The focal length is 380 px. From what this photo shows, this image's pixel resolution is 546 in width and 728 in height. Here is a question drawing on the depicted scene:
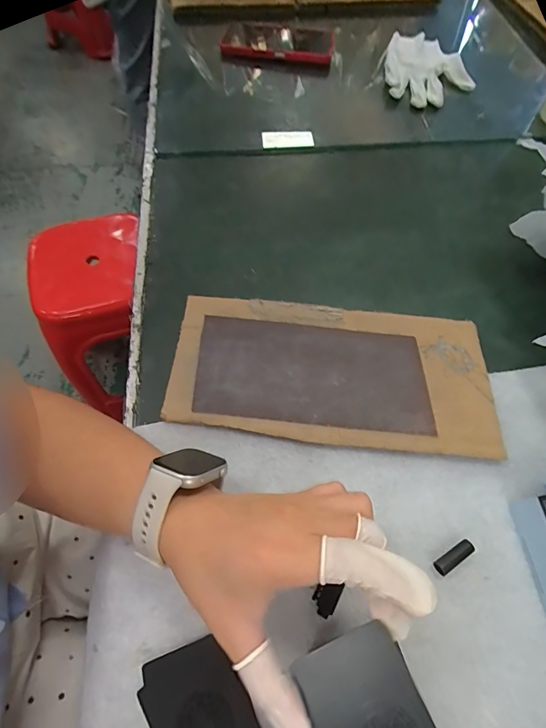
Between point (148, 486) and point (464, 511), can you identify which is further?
point (464, 511)

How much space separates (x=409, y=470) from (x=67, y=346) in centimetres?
76.2

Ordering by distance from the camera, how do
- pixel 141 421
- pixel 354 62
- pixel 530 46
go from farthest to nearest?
pixel 354 62 → pixel 530 46 → pixel 141 421

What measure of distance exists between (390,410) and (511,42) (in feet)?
2.188

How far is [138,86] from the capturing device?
1.181m

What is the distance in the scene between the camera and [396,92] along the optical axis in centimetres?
52.0

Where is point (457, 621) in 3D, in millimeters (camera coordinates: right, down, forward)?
(124, 173, 253)

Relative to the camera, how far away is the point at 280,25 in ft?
2.259

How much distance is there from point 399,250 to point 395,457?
0.738ft

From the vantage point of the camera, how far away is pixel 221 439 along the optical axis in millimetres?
306

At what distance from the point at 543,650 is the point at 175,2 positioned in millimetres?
889

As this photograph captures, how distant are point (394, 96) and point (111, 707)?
697 mm

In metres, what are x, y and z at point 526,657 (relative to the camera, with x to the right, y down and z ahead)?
(0.166, 0.192, 0.247)

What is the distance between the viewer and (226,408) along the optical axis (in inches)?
12.27

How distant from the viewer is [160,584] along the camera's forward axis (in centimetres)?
25.7

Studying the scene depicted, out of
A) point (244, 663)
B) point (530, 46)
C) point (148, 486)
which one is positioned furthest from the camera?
point (530, 46)

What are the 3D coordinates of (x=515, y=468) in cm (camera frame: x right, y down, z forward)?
(19.4, 8.4, 30.3)

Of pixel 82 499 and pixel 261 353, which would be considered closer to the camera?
pixel 82 499

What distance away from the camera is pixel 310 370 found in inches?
12.97

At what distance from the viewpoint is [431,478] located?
292 millimetres

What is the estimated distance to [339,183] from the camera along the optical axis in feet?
1.463

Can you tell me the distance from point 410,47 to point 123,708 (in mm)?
845

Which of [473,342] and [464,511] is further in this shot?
[473,342]
